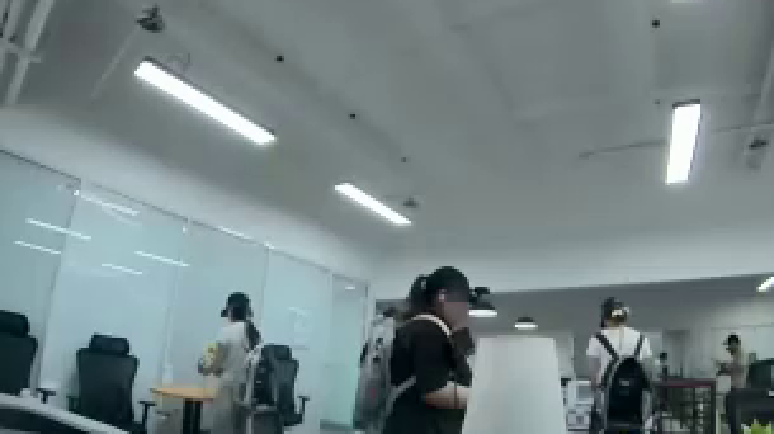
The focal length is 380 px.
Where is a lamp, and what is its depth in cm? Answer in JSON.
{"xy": [518, 412], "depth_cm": 46.9}
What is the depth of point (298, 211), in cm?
466.4
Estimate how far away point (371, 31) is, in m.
2.826
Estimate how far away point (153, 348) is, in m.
3.104
